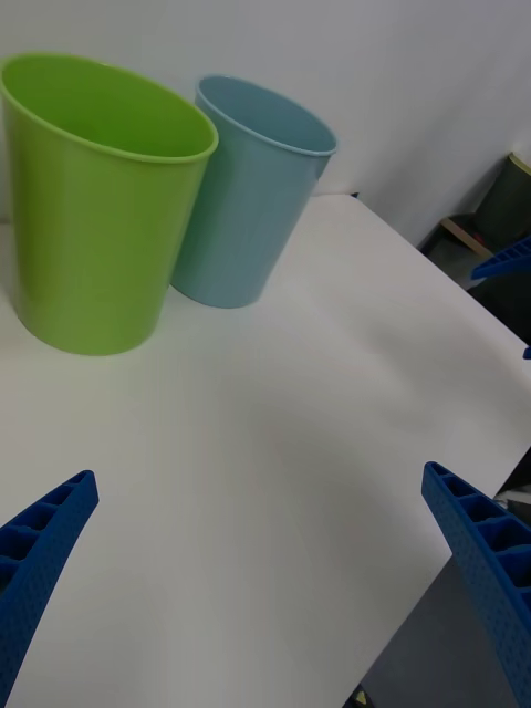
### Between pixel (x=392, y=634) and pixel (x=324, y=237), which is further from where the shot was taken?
Pixel (x=324, y=237)

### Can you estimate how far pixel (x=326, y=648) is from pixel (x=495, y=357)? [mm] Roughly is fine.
Approximately 575 millimetres

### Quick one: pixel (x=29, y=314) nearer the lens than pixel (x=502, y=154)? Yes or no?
Yes

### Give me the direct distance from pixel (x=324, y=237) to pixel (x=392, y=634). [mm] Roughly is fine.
Approximately 629 millimetres

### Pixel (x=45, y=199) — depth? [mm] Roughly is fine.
Approximately 322 millimetres

